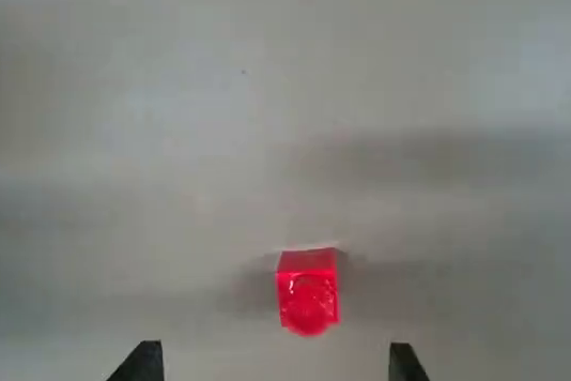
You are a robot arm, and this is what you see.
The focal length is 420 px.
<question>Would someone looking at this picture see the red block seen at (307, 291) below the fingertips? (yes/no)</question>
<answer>no</answer>
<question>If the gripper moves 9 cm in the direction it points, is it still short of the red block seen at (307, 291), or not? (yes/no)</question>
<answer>no</answer>
